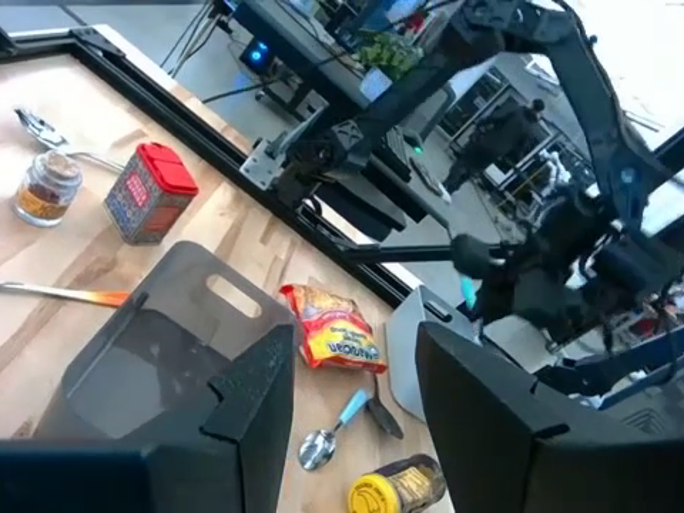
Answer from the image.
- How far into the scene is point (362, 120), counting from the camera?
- 0.648 m
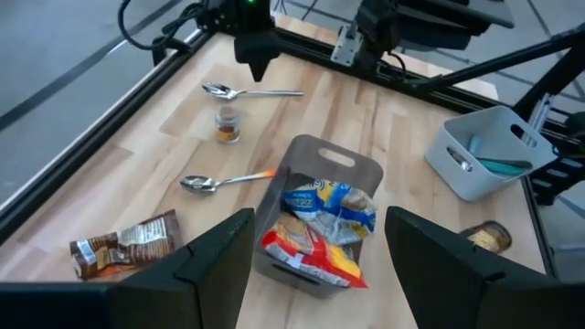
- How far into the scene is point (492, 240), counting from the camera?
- 0.426 m
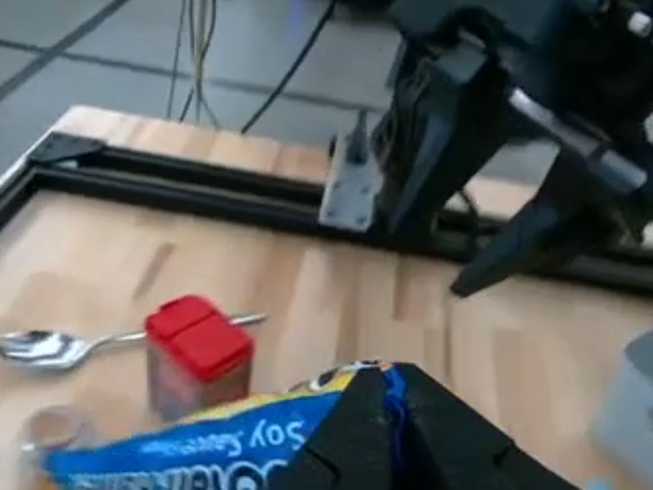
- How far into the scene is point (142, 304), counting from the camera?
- 0.524 m
